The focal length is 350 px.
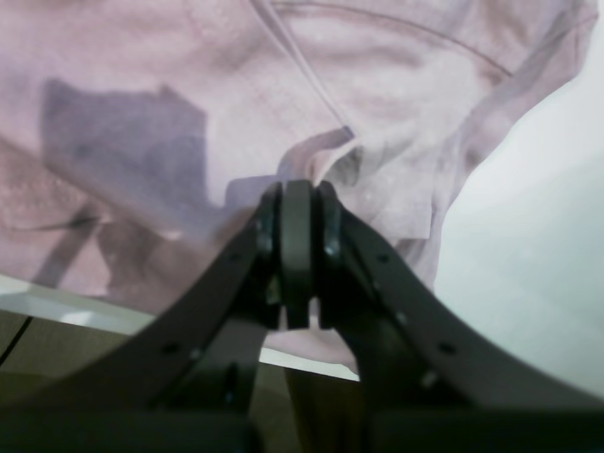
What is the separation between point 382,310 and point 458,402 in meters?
0.022

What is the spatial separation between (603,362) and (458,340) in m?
0.361

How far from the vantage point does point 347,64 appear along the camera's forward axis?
0.444 ft

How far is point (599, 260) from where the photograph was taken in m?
0.228

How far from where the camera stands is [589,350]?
281 mm

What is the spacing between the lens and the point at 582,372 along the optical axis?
0.971ft

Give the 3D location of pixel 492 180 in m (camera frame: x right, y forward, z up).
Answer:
(0.103, 0.179, 0.025)

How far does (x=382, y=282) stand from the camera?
73mm

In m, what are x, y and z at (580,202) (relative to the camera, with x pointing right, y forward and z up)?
(0.172, 0.199, 0.015)

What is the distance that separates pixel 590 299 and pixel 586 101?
0.162 m

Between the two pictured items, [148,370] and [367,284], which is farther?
[367,284]

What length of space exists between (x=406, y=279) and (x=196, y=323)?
44mm

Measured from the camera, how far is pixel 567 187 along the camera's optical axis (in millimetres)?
192

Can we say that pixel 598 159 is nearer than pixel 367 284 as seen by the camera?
No

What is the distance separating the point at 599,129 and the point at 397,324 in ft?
0.654

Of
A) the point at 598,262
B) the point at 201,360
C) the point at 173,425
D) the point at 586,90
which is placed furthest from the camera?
the point at 598,262

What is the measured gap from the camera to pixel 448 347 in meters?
0.058

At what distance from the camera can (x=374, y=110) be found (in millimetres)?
137

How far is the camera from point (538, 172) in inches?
7.17

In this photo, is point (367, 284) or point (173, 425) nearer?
point (173, 425)

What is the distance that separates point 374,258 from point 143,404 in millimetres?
53

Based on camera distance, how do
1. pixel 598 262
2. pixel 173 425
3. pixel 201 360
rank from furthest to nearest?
pixel 598 262
pixel 201 360
pixel 173 425

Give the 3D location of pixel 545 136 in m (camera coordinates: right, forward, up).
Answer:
(0.129, 0.172, 0.048)
